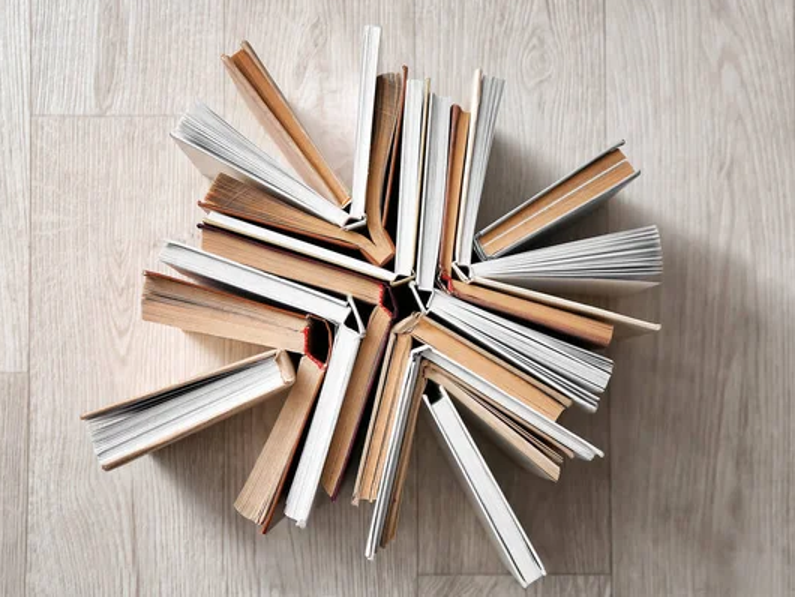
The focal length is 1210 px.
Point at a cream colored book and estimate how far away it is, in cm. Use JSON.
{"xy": [185, 408], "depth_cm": 82.4}
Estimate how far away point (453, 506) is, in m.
0.924
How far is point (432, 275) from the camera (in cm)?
80.7
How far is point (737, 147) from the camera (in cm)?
94.3
